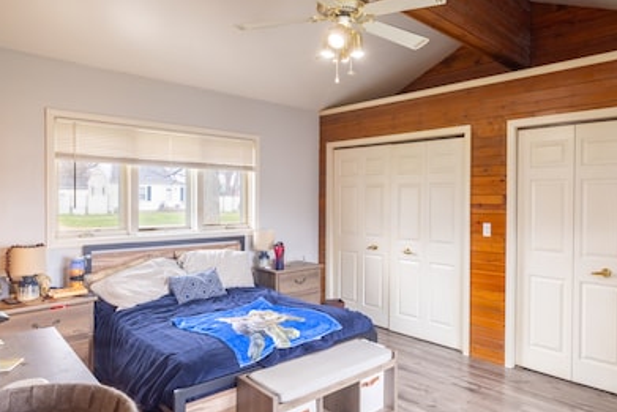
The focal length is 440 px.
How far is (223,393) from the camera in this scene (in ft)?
8.05

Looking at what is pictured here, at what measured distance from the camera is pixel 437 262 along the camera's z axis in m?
4.08

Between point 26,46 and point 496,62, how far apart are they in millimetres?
3689

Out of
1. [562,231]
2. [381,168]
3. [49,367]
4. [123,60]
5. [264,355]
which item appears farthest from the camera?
[381,168]

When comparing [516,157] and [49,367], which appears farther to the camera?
[516,157]

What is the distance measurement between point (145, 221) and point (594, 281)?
3799mm

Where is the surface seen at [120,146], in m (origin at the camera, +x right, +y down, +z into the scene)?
(-1.57, -0.51, 4.02)

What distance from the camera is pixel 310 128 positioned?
5.23 metres

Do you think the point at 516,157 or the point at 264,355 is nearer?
the point at 264,355

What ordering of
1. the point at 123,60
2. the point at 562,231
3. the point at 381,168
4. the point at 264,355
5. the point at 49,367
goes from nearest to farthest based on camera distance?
the point at 49,367
the point at 264,355
the point at 562,231
the point at 123,60
the point at 381,168

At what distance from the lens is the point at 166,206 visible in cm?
435

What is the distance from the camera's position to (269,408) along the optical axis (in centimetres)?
221

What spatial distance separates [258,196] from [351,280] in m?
1.40

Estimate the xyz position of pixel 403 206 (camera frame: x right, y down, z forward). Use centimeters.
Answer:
(98, 0, 440)

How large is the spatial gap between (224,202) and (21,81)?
74.9 inches

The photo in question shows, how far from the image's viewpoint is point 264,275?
4.64 meters

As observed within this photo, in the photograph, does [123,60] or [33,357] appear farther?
[123,60]

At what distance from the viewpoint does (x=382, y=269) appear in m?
4.63

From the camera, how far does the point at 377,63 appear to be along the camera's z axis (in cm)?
433

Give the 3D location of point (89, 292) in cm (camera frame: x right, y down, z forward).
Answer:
(-162, 66, 358)

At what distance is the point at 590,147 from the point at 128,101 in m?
3.78

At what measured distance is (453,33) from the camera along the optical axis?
290 centimetres

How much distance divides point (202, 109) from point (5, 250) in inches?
76.2
